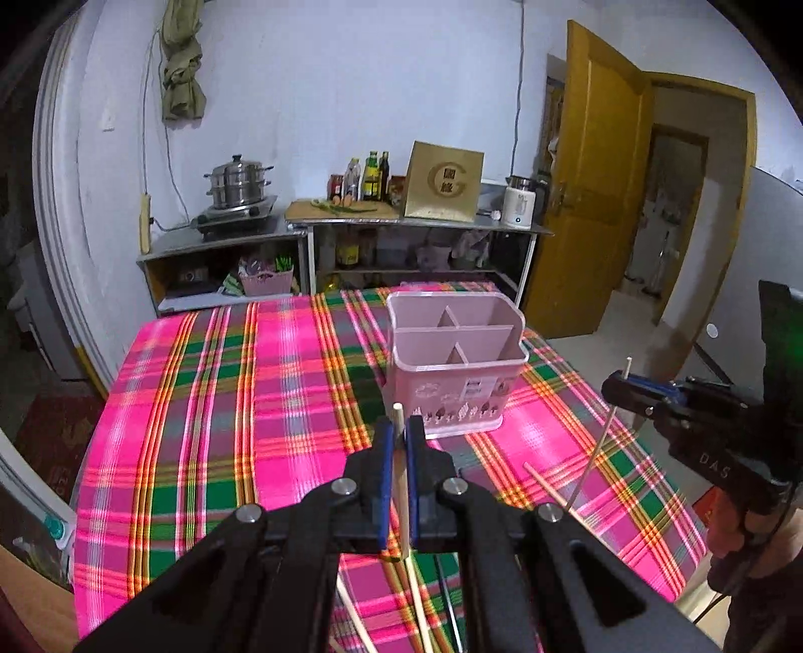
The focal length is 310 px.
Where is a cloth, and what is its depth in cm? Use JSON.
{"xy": [230, 407], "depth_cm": 35.7}
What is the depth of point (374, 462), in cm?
8.8
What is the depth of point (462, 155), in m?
1.003
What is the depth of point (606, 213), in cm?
136.7
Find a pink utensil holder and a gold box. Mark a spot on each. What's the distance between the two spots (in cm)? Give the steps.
Pink utensil holder: at (455, 350), depth ~ 33.0 cm
Gold box: at (441, 189), depth ~ 108.3 cm
Difference across the image ~ 61.9 cm
Depth difference = 108.3 - 33.0 = 75.3 cm
Distance = sqrt(difference across the image**2 + depth difference**2) = sqrt(61.9**2 + 75.3**2) = 97.5 cm
